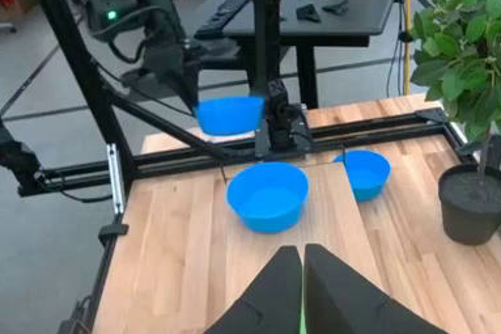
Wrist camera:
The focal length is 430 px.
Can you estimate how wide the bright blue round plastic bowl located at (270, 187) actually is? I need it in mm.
113 mm
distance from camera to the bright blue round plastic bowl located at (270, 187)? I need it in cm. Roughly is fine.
64 cm
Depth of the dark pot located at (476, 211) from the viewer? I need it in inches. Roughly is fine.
26 in
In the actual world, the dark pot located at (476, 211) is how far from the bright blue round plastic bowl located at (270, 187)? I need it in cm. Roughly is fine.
32 cm
